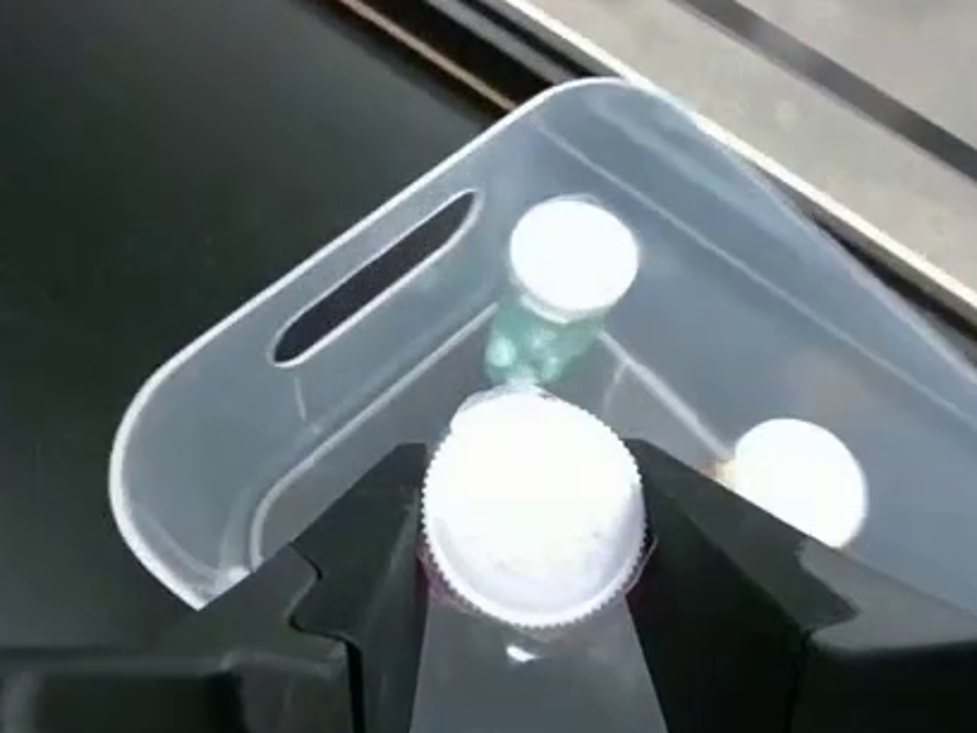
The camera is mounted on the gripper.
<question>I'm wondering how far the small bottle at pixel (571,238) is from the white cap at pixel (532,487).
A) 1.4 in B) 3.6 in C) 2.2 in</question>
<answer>B) 3.6 in</answer>
